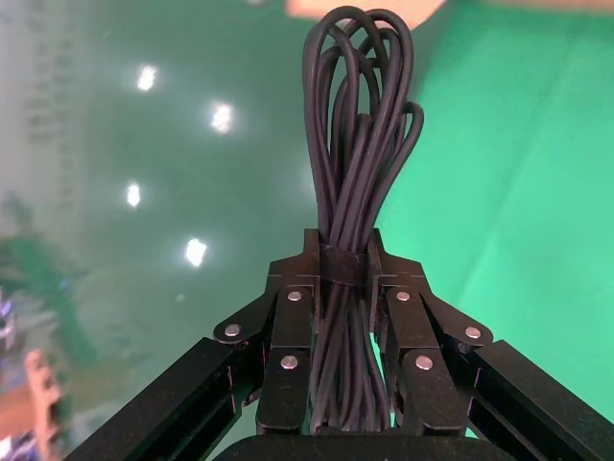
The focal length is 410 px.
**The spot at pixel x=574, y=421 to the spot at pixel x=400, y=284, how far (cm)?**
around 5.6 cm

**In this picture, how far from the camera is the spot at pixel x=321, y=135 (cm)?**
around 14.9 cm

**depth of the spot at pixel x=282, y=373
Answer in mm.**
around 90 mm

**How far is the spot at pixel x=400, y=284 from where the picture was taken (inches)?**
around 5.0 in

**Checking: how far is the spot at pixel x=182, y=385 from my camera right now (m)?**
around 0.088 m

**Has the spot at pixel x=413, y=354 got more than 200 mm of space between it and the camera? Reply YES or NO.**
NO

